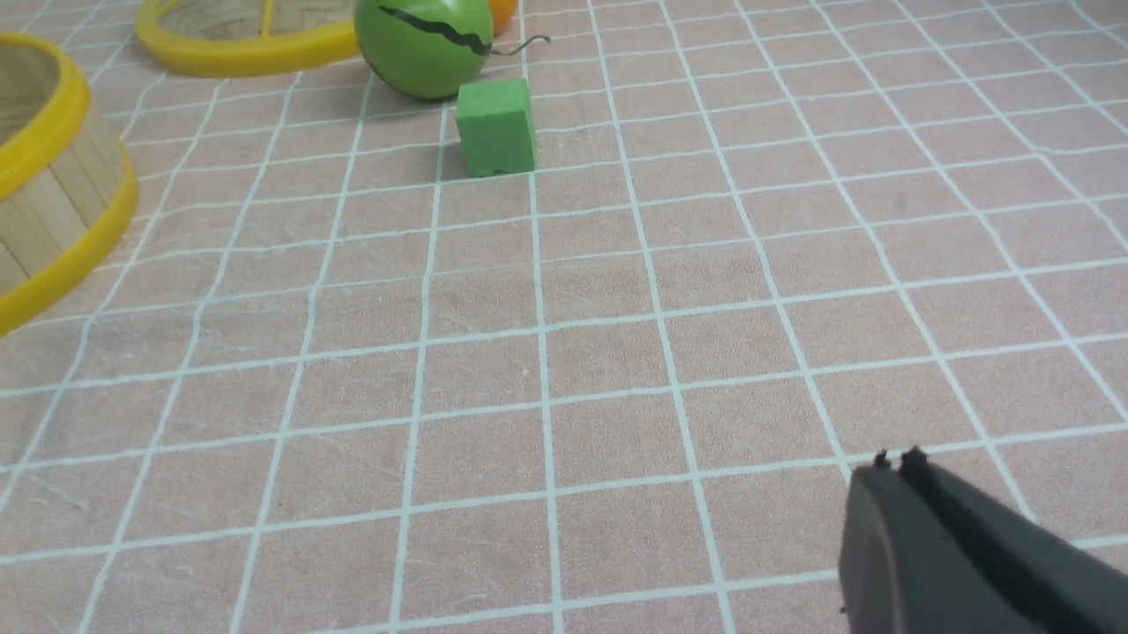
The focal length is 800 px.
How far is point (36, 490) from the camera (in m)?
0.287
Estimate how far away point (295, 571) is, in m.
0.254
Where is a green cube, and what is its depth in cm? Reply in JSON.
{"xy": [497, 125], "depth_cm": 38.9}
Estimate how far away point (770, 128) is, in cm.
41.9
